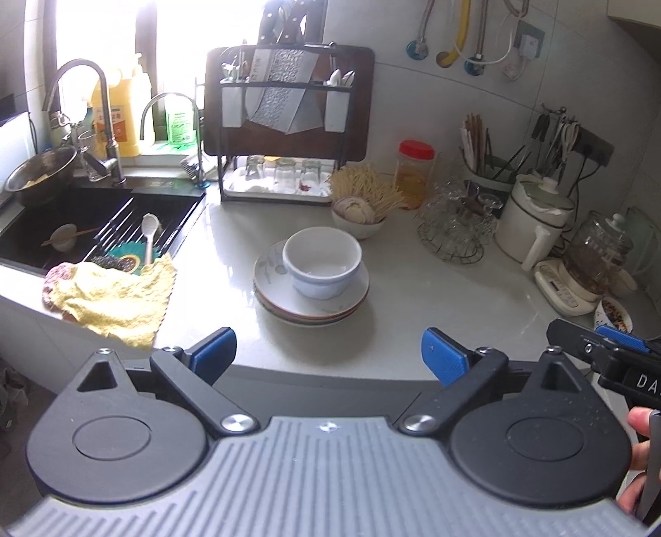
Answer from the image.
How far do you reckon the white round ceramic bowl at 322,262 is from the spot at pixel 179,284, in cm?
26.0cm
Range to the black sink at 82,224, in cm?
80.1cm
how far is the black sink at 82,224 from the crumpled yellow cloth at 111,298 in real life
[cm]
61.4cm
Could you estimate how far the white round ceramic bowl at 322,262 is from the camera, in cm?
53.8cm
